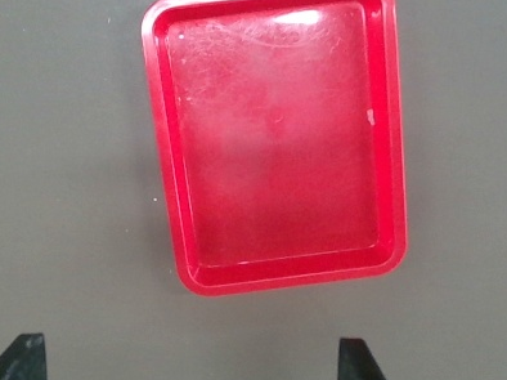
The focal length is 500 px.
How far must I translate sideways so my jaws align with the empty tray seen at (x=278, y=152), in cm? right: 7.0
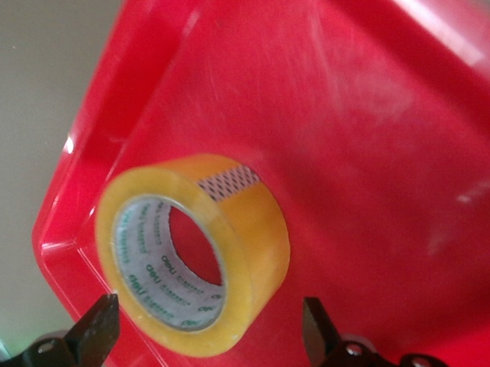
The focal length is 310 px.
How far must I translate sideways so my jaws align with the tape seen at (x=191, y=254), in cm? left: 1.9
